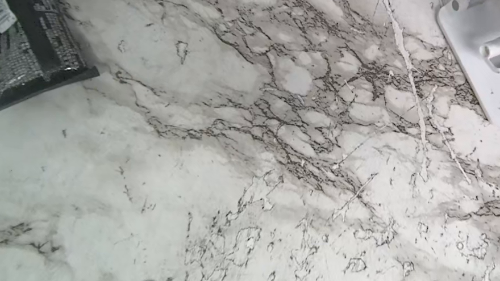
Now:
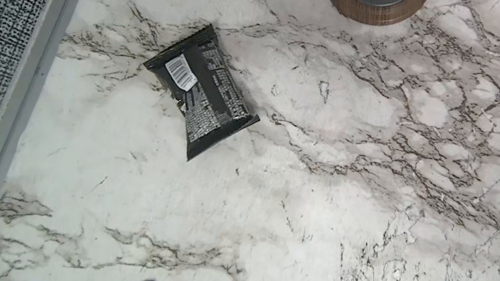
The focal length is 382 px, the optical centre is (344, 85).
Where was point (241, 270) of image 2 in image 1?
[58, 248]
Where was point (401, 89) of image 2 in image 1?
[266, 56]
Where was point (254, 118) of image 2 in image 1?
[92, 72]
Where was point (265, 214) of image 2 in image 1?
[97, 181]
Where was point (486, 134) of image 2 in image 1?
[348, 103]
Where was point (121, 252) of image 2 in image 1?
out of view
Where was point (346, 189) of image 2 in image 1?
[200, 155]
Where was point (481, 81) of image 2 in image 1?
[345, 54]
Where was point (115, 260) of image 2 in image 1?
out of view
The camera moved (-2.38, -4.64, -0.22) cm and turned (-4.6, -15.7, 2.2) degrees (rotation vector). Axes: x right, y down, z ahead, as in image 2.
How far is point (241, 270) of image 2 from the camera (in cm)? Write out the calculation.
Same point in image 1: (58, 248)
Lens distortion: small, but non-square pixels can throw off triangulation
Estimated depth: about 26.4 cm
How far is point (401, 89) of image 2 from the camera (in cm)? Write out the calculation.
Same point in image 1: (266, 56)
Lens distortion: small
Corrected for the turn = (266, 56) rotated by (4.6, 15.7, -2.2) degrees = (370, 27)
Shift in y = 27 - 89 = -62 px
Pixels from centre = 27 - 85 = -58 px
Depth = (focal length * move down - pixels from centre * move ahead) / shift = (382 * (-4.64) - (-58) * (-0.22)) / (-62) = (-1772.48 - 12.76) / (-62) = -1785.24 / (-62) = 28.8 cm
